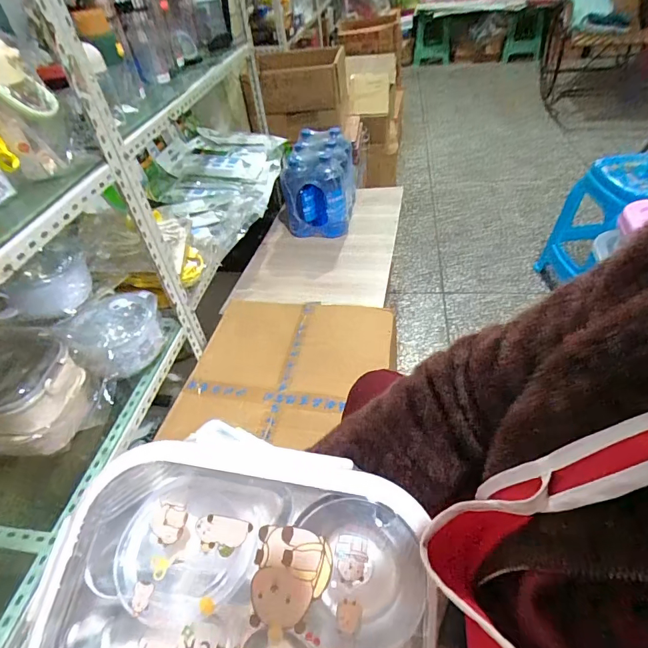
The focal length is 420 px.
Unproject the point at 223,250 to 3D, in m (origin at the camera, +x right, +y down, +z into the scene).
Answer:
(-0.266, -0.194, 1.116)

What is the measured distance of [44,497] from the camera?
89.0 centimetres

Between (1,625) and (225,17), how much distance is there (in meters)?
1.460

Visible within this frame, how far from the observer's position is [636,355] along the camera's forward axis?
191 millimetres

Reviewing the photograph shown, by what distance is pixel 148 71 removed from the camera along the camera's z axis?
0.955m

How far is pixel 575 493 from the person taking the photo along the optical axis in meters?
0.193

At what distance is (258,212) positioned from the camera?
125.0 centimetres

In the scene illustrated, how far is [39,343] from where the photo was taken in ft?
2.332

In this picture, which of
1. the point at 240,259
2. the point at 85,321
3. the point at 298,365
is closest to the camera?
the point at 85,321

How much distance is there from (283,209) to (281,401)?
93.0 centimetres

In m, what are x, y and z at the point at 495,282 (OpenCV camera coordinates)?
(0.668, -0.162, 1.647)

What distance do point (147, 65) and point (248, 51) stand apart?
19.75 inches

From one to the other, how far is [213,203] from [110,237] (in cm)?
27.2

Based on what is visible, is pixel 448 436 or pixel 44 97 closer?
pixel 448 436

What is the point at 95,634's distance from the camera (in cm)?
30.7

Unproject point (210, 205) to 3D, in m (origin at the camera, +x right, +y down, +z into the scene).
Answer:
(-0.292, -0.306, 1.089)

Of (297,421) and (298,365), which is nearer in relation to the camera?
(297,421)

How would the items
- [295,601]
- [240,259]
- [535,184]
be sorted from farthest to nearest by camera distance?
[535,184]
[240,259]
[295,601]

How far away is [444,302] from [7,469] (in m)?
1.379

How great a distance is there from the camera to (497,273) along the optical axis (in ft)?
5.593

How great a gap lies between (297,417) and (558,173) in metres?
2.096

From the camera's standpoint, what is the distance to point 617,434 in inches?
7.40

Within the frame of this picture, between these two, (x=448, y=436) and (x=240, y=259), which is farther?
(x=240, y=259)
